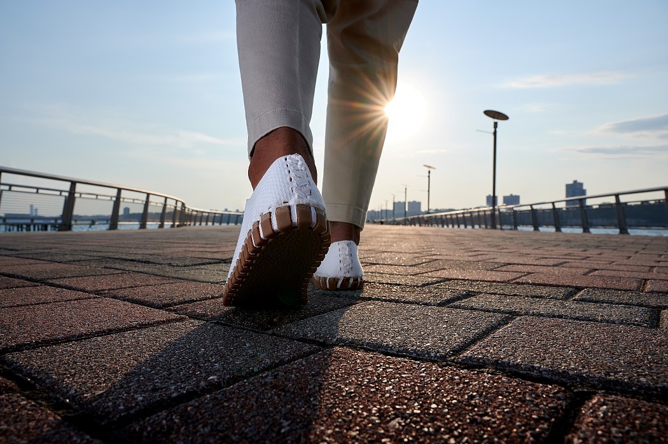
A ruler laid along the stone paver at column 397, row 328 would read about 23.7 cm.
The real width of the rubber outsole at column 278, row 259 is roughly 8.4 cm.
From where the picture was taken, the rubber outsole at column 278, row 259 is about 62.9 cm away.
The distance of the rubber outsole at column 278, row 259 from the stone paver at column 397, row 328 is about 14.3 cm.
